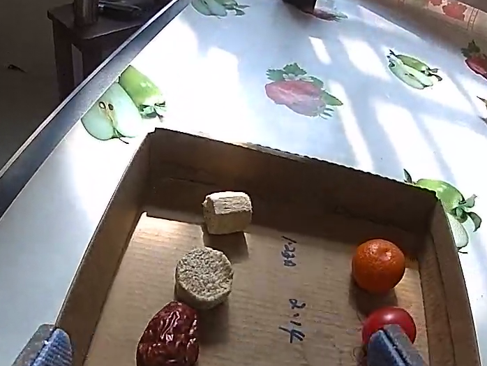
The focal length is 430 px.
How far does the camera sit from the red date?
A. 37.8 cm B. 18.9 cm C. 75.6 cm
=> B.
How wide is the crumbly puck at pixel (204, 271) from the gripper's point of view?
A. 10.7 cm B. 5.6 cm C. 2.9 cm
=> C.
